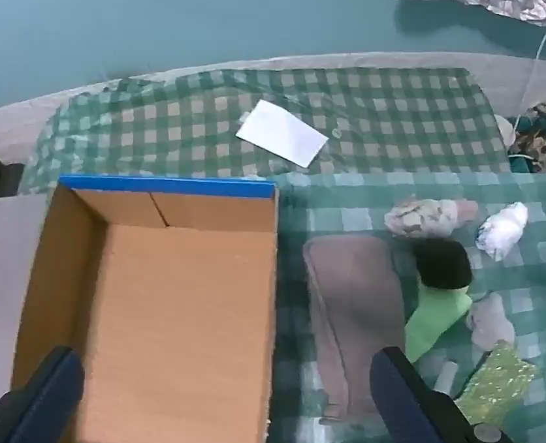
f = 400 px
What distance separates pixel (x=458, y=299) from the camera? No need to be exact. Approximately 42 centimeters.
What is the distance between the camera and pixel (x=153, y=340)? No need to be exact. Approximately 41 centimeters.
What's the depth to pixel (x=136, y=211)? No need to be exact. Approximately 43 centimeters.
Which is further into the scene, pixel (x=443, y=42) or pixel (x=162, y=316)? Pixel (x=443, y=42).
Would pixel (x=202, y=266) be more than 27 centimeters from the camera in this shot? Yes.
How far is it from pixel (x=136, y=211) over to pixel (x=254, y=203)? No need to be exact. Approximately 14 centimeters.
